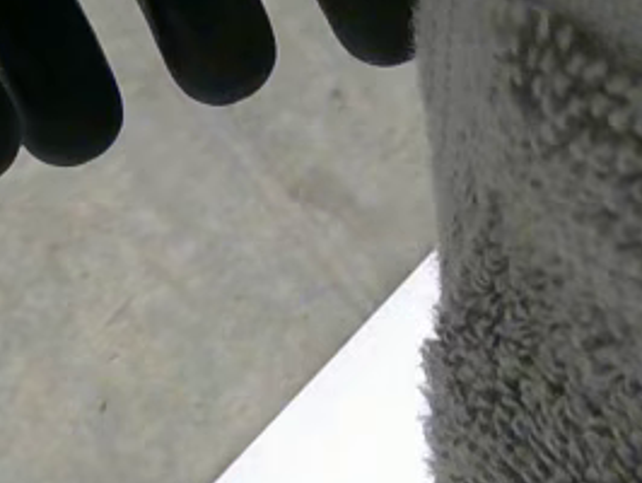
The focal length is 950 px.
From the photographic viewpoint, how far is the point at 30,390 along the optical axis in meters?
0.670

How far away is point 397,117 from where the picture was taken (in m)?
0.806

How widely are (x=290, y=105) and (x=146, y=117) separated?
0.400ft

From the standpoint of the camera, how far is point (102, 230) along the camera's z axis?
0.697m

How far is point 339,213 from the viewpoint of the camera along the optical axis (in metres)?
0.779

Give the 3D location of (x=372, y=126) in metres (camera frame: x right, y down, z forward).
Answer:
(0.042, -0.097, 0.797)

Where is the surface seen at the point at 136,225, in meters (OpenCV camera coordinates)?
(-0.140, -0.012, 0.708)

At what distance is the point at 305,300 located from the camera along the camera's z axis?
76.3cm

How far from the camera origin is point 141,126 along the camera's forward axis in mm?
713

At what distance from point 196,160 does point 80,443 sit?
0.228 m

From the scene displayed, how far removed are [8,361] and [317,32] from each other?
358mm

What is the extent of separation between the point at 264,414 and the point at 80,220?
206 millimetres

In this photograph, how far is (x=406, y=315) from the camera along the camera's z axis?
29.06 inches

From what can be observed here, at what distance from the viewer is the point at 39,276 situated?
67.5 cm

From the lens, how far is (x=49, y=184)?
681 mm

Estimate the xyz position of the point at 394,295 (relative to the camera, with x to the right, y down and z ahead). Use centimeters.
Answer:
(5.8, 4.3, 78.8)
